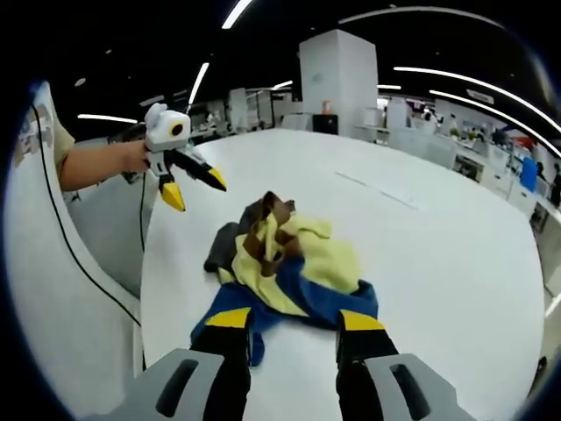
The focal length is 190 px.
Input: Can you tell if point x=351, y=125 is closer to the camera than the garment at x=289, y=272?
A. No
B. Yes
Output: A. No
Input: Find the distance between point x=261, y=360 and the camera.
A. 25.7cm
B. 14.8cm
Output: B. 14.8cm
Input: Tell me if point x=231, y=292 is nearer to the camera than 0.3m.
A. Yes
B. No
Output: A. Yes
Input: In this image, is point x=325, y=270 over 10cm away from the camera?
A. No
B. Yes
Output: B. Yes
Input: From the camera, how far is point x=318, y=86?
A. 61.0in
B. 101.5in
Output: B. 101.5in
